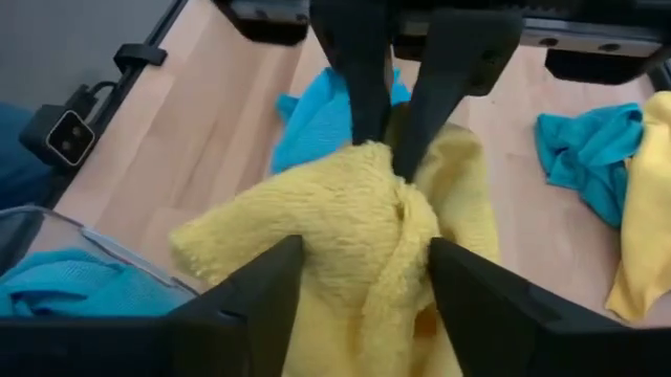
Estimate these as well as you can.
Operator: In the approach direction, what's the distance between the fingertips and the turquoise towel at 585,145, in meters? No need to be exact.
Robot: 0.29 meters
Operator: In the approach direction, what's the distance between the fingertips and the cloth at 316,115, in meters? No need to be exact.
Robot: 0.28 meters
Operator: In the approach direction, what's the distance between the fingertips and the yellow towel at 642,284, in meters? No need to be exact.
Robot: 0.19 meters
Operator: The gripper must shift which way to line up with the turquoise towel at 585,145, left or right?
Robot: right
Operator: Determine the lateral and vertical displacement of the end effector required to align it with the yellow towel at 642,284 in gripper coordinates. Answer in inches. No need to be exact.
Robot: 11 inches to the right and 6 inches down
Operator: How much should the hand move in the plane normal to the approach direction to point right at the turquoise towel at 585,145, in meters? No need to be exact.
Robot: 0.28 meters to the right and 0.03 meters down
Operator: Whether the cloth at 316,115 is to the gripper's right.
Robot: no
